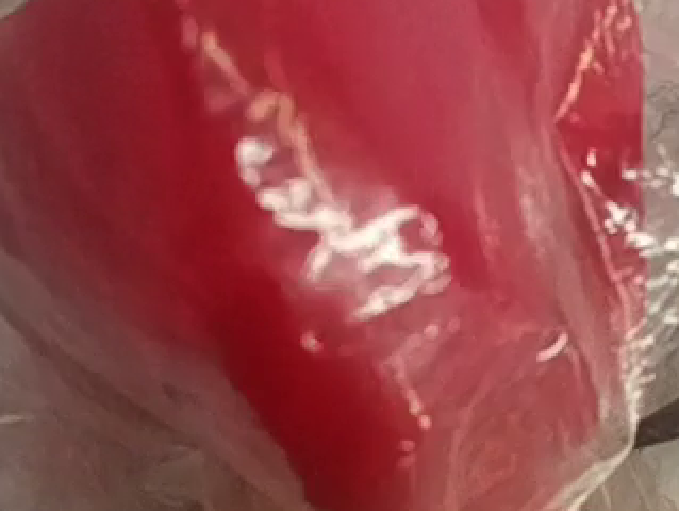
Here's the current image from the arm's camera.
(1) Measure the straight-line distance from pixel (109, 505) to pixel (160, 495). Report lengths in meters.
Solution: 0.008 meters.
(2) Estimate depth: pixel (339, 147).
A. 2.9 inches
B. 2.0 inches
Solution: A. 2.9 inches
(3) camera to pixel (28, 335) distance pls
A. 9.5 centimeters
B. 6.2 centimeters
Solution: A. 9.5 centimeters
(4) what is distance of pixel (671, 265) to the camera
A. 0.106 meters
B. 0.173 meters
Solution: B. 0.173 meters
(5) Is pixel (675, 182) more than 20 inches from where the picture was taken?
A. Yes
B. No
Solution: B. No
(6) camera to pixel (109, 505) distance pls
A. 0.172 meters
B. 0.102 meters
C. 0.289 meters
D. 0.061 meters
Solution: B. 0.102 meters
